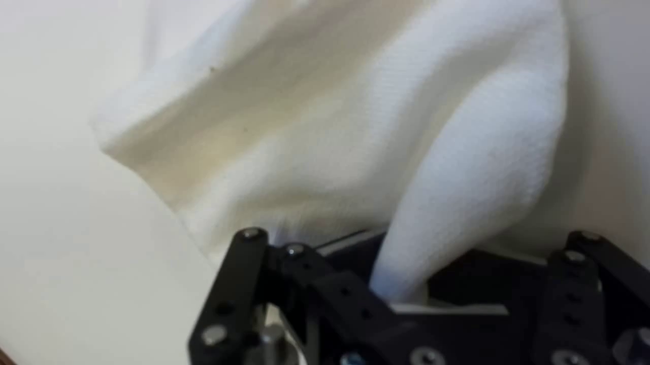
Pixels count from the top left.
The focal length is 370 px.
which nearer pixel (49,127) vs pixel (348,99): pixel (348,99)
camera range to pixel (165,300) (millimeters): 174
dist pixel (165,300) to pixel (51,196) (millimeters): 72
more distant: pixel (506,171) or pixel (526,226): pixel (526,226)
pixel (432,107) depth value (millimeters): 126
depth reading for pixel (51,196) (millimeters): 173
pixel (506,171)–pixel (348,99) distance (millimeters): 59
